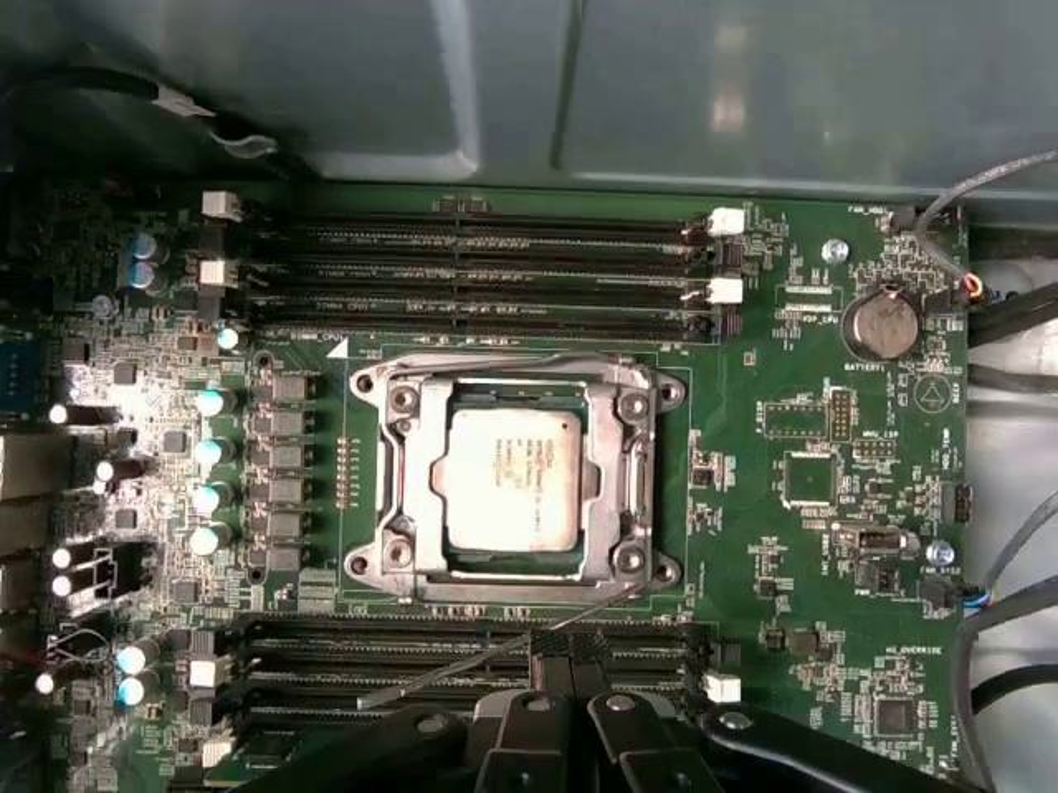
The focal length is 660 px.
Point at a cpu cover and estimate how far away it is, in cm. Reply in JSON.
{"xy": [614, 478], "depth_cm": 19.6}
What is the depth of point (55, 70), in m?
0.144
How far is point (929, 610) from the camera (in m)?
0.204
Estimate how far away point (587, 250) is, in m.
0.203
